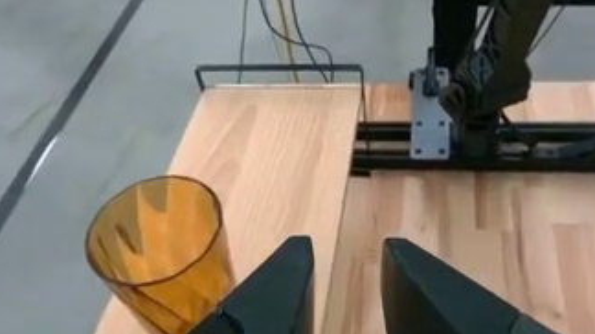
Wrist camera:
Prompt: camera to pixel (245, 153) distance pls
(Unit: inches) Answer in JSON.
Response: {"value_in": 25.6}

Prompt: Where in the image do you see the amber tumbler, and how far from the camera (in inches)? Answer in JSON.
Response: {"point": [160, 254], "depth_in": 16.6}

Prompt: How far does pixel (287, 320) lie from the point of view of this shot? (Unit: inches) Answer in JSON.
Response: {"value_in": 2.9}

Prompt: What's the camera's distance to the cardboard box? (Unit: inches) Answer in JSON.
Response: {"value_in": null}

